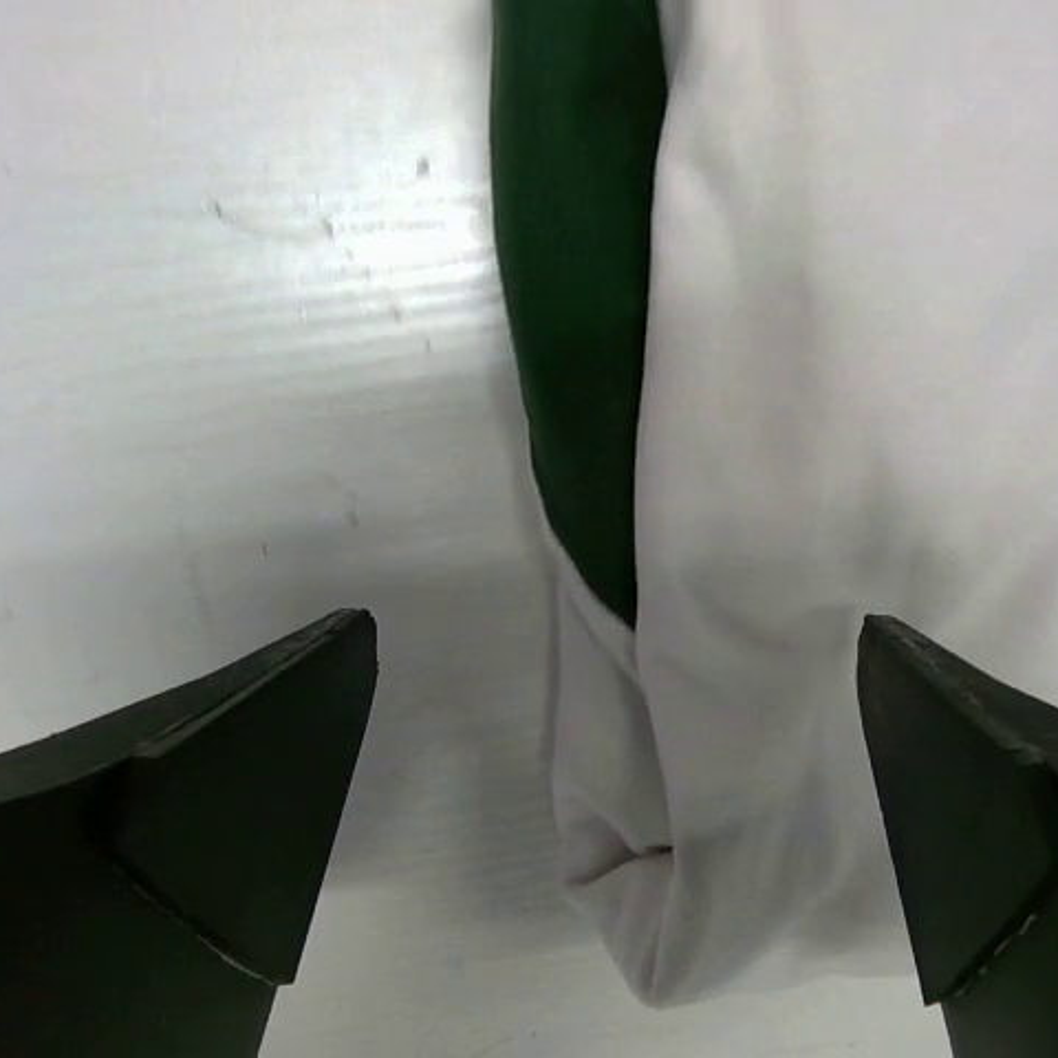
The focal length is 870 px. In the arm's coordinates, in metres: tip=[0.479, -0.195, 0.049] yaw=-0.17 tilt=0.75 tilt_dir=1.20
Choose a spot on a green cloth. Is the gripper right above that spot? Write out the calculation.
Green cloth: pixel (578, 65)
Going straight down, the gripper lands at: (599, 613)
Error right in the image ≈ -0.004 m
Error up in the image ≈ 0.095 m
Image right, in the arm's axes = (cos(yaw), sin(yaw)) = (cos(-0.17), sin(-0.17)) = (0.986, -0.169)
Image up, in the arm's axes = (-sin(yaw), cos(yaw)) = (0.169, 0.986)
Move = error right × image right + error up × image up = -0.004 × (0.986, -0.169) + 0.095 × (0.169, 0.986) = (0.012, 0.094) m
Goal = tip + move = (0.479, -0.195) + (0.012, 0.094) = (0.491, -0.101) m
Length of the move = √(0.012² + 0.094²) = 0.095 m
Lined up (within 0.02 m)? 0.095 ≥ 0.02, so no
